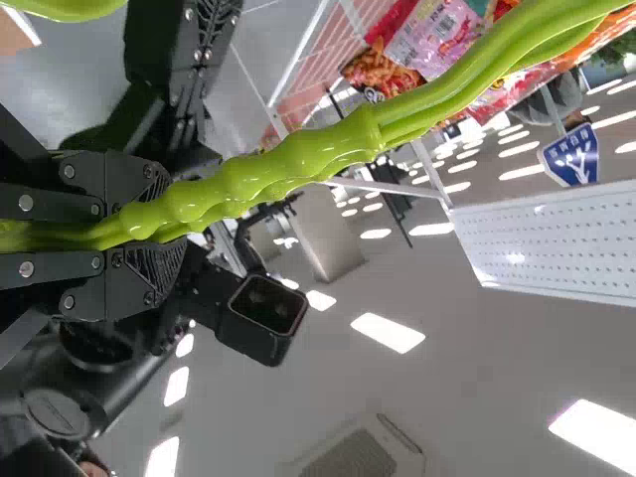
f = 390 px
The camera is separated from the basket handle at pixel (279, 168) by 11.8 cm.
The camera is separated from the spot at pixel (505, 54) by 10.5 cm.
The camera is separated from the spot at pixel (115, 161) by 14.6 cm.
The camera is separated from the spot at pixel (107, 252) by 14.0 cm.
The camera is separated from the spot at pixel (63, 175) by 12.5 cm.
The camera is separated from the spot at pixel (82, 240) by 13.4 cm.
